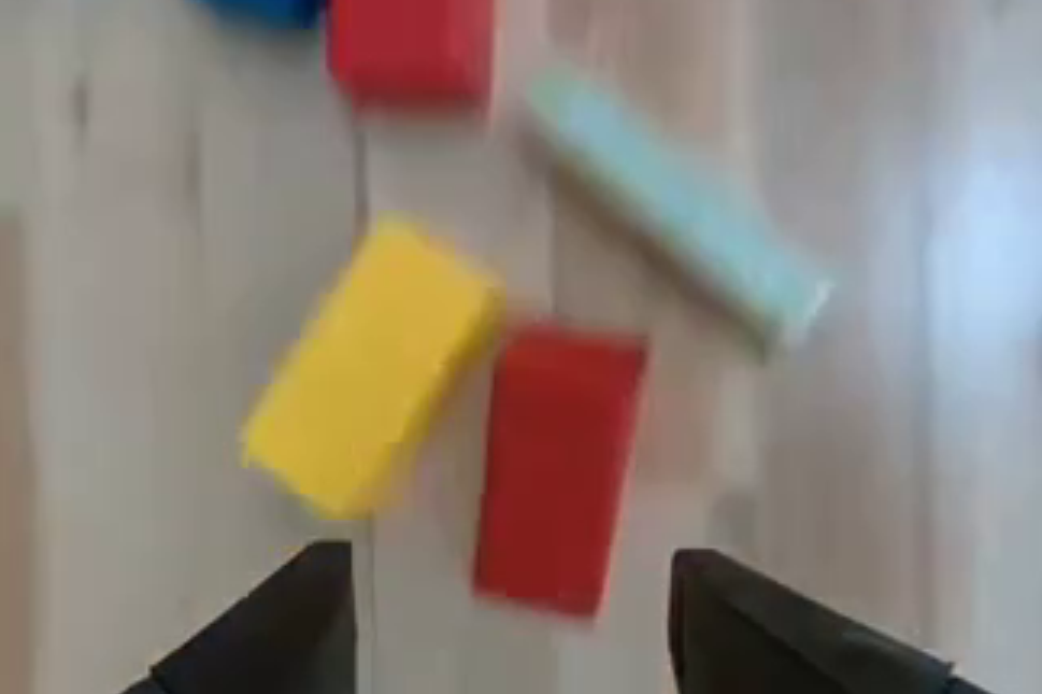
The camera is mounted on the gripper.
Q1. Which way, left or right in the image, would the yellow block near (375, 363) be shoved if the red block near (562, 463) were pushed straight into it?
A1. Left.

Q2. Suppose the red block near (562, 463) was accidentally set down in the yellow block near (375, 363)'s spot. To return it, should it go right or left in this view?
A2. Right.

